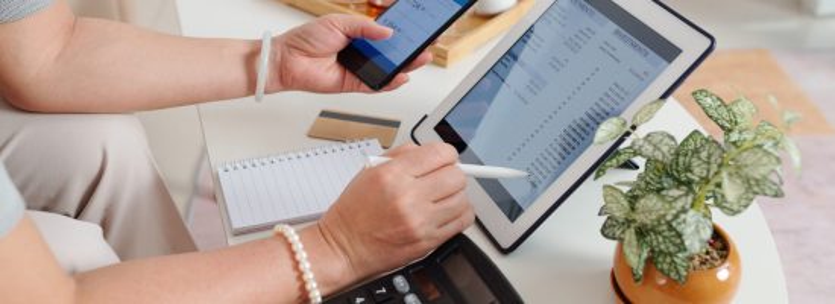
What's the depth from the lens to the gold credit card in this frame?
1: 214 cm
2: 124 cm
2: 124 cm
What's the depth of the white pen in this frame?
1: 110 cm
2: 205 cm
1: 110 cm
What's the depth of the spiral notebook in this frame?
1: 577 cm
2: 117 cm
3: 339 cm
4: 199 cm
2: 117 cm
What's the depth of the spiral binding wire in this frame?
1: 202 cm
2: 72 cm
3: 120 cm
3: 120 cm
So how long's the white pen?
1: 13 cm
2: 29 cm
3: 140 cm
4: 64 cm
1: 13 cm
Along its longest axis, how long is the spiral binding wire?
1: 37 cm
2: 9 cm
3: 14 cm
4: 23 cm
3: 14 cm
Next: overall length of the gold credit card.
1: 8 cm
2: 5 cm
1: 8 cm
